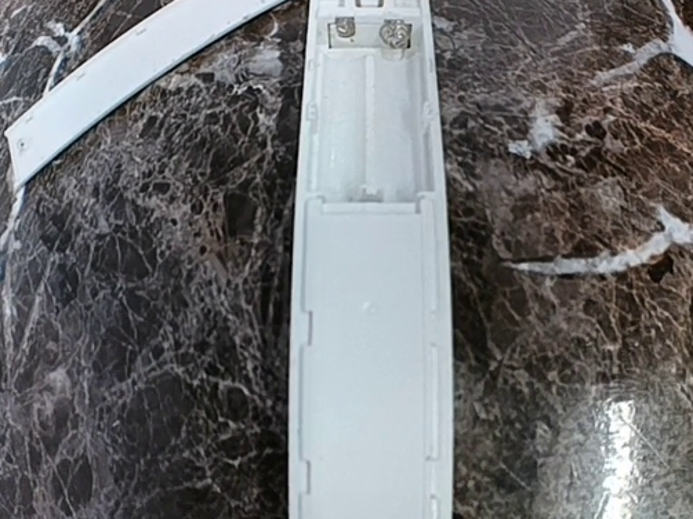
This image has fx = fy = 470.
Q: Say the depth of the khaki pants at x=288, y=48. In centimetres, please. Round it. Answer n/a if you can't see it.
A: n/a
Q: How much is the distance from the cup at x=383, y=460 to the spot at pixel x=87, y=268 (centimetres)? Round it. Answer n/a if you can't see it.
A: n/a
